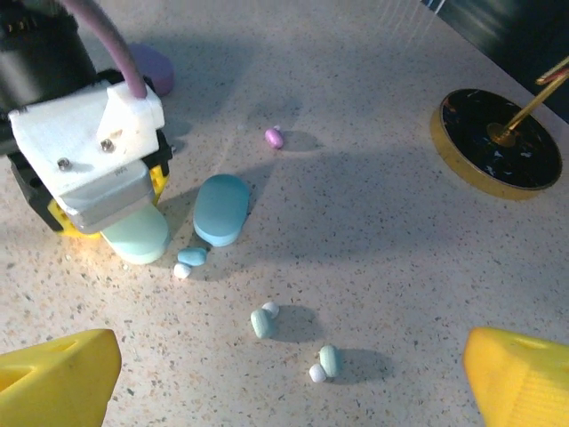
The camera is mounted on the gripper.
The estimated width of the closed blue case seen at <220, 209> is forty-one millimetres.
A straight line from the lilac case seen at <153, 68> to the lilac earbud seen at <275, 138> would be one hundred thirty-five millimetres long.
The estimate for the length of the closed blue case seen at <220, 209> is sixty millimetres.
